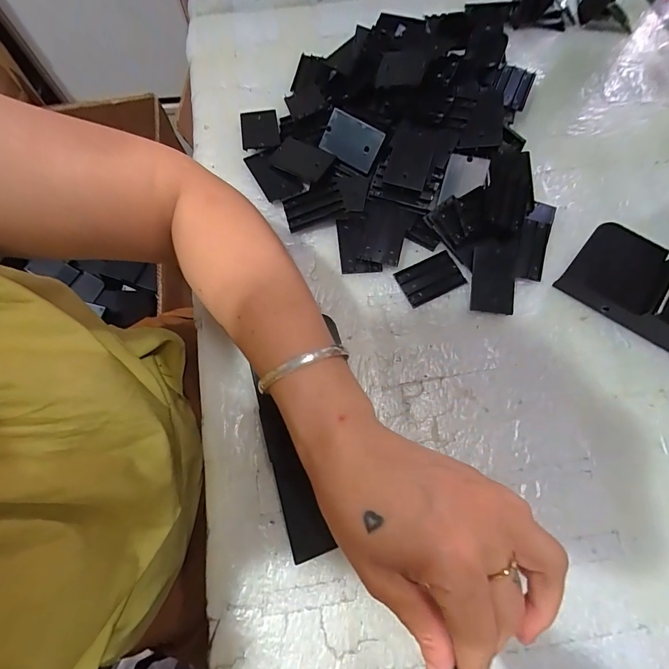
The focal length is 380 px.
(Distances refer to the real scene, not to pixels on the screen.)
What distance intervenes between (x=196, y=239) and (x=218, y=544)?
0.209 m

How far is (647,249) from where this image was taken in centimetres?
31.3

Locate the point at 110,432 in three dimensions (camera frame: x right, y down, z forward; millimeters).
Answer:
(-135, 59, 227)

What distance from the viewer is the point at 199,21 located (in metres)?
0.429

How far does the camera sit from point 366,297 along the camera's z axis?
1.070ft

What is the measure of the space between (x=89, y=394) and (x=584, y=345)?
0.361 meters

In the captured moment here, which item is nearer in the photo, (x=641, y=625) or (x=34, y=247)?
(x=34, y=247)

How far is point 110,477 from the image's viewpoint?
21.8cm

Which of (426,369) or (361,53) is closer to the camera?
(426,369)

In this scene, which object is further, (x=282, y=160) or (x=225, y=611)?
(x=282, y=160)

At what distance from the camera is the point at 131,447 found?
24.4cm

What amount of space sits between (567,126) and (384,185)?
8.12 inches

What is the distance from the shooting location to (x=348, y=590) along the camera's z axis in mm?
255

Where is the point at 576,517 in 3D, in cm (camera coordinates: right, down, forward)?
(17.4, 13.1, 27.0)

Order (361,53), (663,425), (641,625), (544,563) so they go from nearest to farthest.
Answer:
(544,563)
(641,625)
(663,425)
(361,53)

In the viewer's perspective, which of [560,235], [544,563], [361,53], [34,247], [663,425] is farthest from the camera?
[361,53]

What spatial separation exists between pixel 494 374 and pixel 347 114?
10.30 inches

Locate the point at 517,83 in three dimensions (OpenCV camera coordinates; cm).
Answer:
(18.8, -25.9, 38.7)

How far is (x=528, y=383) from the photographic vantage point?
299 millimetres

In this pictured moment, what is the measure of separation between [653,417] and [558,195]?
209 millimetres

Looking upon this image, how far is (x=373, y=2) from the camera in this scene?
1.419 feet

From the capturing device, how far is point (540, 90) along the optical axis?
1.292ft

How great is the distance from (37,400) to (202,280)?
104 millimetres
